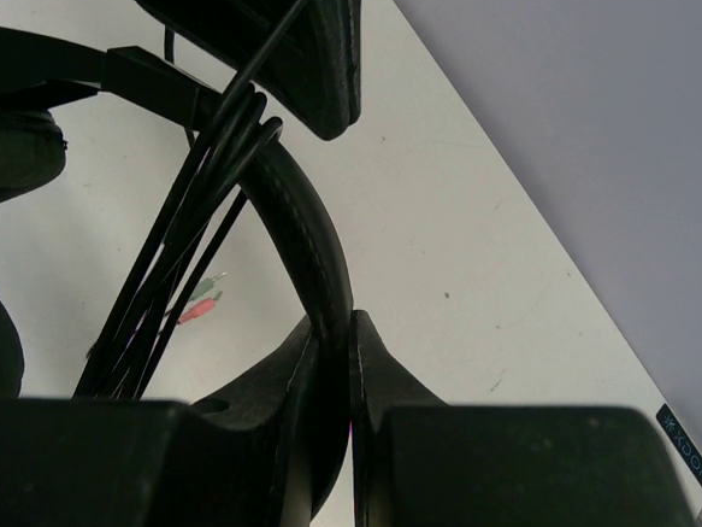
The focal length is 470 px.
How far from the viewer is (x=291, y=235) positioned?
0.110m

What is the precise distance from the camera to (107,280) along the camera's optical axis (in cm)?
40.1

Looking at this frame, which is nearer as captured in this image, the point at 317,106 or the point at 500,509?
the point at 500,509

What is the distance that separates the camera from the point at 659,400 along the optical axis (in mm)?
604

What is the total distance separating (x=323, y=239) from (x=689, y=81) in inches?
20.90

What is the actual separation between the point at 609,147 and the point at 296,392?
588mm

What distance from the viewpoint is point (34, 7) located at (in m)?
0.469

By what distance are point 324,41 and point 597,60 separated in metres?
0.514

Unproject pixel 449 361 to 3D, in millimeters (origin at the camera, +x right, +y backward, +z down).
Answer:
(106, -502, 104)

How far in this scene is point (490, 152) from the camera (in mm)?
655

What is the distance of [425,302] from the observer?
520 mm

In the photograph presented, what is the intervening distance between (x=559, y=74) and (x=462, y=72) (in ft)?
0.478

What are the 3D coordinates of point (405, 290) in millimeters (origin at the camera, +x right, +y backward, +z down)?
(59, -514, 29)

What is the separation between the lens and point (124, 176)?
17.35 inches

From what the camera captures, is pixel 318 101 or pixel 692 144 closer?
pixel 318 101

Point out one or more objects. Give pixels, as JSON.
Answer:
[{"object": "thin black cord", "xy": [171, 274]}]

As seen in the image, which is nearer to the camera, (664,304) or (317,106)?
(317,106)

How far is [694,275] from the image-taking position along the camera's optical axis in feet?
1.750
